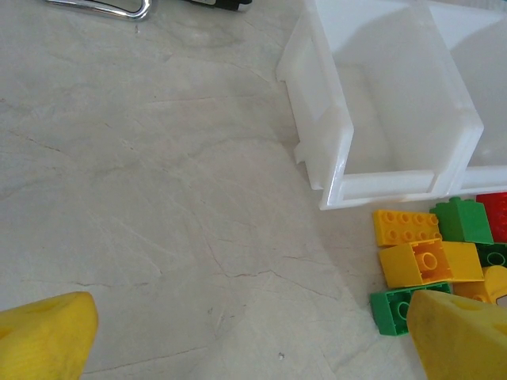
Q1. Project the fingertip-to-legos at (x=428, y=257) vector onto the approach axis: how long is it? Give it in cm. Just the number.
A1. 12.7

Q2. Which horizontal and vertical shift centers the end effector on the containers at (x=317, y=134)? Give it in cm. Just the number. Positive means right and up.
A2. [5.4, 0.4]

Q3. How much do the fingers need to go left or right to get in line with the legos at (x=428, y=257)? Give it in cm. Just the number. Positive means right.
A3. 14.1

